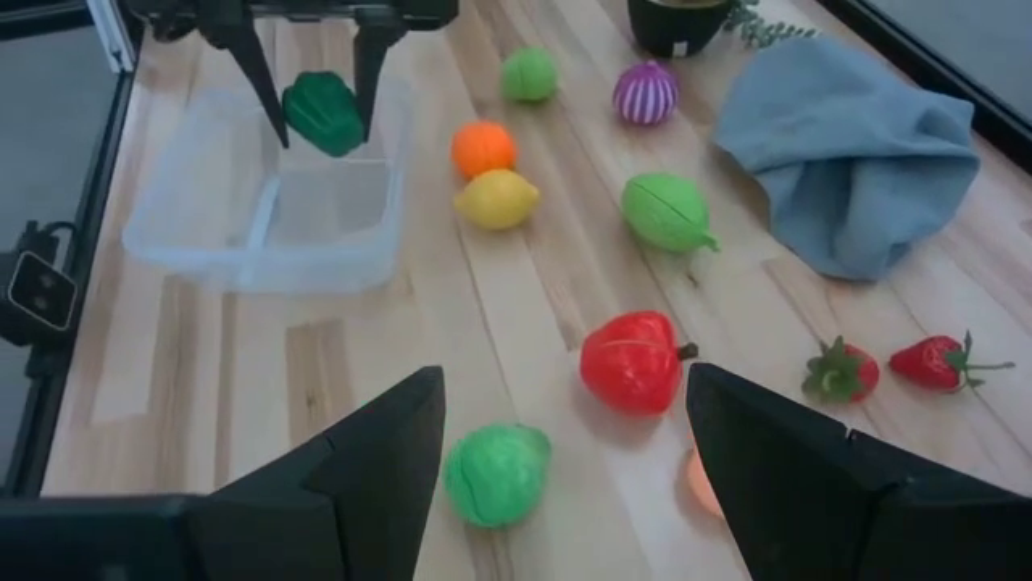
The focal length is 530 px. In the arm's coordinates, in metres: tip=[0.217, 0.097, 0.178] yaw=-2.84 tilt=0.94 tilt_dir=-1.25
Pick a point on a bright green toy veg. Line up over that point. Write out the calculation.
Bright green toy veg: at (495, 465)
Going straight down, the gripper lands at: (545, 537)
Offset right in the image ≈ -0.025 m
Offset up in the image ≈ 0.028 m
Image right, in the arm's axes = (cos(yaw), sin(yaw)) = (cos(-2.84), sin(-2.84)) = (-0.955, -0.297)
Image up, in the arm's axes = (-sin(yaw), cos(yaw)) = (0.297, -0.955)
Move = offset right · image right + offset up · image up = -0.025 · (-0.955, -0.297) + 0.028 · (0.297, -0.955) = (0.032, -0.019) m
New position = tip + move = (0.217, 0.097) + (0.032, -0.019) = (0.249, 0.078) m
Length of the move = √(0.032² + (-0.019)²) = 0.037 m
Already lined up (within 0.02 m)? 0.037 ≥ 0.02, so no
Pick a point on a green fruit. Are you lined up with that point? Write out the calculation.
Green fruit: at (528, 70)
Going straight down, the gripper lands at: (545, 537)
Offset right in the image ≈ -0.005 m
Offset up in the image ≈ 0.370 m
Image right, in the arm's axes = (cos(yaw), sin(yaw)) = (cos(-2.84), sin(-2.84)) = (-0.955, -0.297)
Image up, in the arm's axes = (-sin(yaw), cos(yaw)) = (0.297, -0.955)
Move = offset right · image right + offset up · image up = -0.005 · (-0.955, -0.297) + 0.370 · (0.297, -0.955) = (0.115, -0.352) m
New position = tip + move = (0.217, 0.097) + (0.115, -0.352) = (0.332, -0.255) m
Length of the move = √(0.115² + (-0.352)²) = 0.370 m
Lined up (within 0.02 m)? 0.370 ≥ 0.02, so no
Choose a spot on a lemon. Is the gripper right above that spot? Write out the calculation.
Lemon: at (495, 200)
Going straight down, the gripper lands at: (545, 537)
Offset right in the image ≈ -0.029 m
Offset up in the image ≈ 0.215 m
Image right, in the arm's axes = (cos(yaw), sin(yaw)) = (cos(-2.84), sin(-2.84)) = (-0.955, -0.297)
Image up, in the arm's axes = (-sin(yaw), cos(yaw)) = (0.297, -0.955)
Move = offset right · image right + offset up · image up = -0.029 · (-0.955, -0.297) + 0.215 · (0.297, -0.955) = (0.092, -0.197) m
New position = tip + move = (0.217, 0.097) + (0.092, -0.197) = (0.309, -0.100) m
Length of the move = √(0.092² + (-0.197)²) = 0.217 m
Lined up (within 0.02 m)? 0.217 ≥ 0.02, so no
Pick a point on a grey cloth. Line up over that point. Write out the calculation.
Grey cloth: at (850, 142)
Going straight down, the gripper lands at: (545, 537)
Offset right in the image ≈ 0.216 m
Offset up in the image ≈ 0.240 m
Image right, in the arm's axes = (cos(yaw), sin(yaw)) = (cos(-2.84), sin(-2.84)) = (-0.955, -0.297)
Image up, in the arm's axes = (-sin(yaw), cos(yaw)) = (0.297, -0.955)
Move = offset right · image right + offset up · image up = 0.216 · (-0.955, -0.297) + 0.240 · (0.297, -0.955) = (-0.135, -0.293) m
New position = tip + move = (0.217, 0.097) + (-0.135, -0.293) = (0.082, -0.196) m
Length of the move = √((-0.135)² + (-0.293)²) = 0.323 m
Already lined up (within 0.02 m)? 0.323 ≥ 0.02, so no
